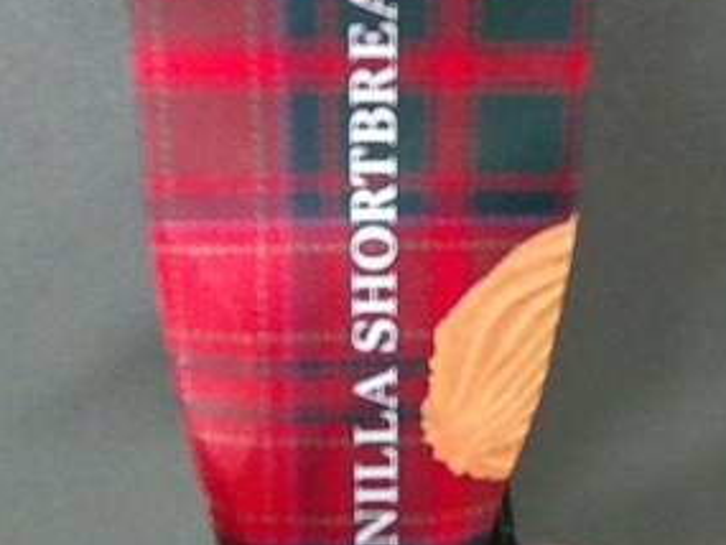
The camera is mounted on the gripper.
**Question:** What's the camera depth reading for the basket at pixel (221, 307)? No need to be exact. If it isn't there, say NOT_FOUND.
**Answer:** NOT_FOUND

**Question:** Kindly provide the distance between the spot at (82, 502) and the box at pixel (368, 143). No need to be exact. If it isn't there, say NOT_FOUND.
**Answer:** 168 mm

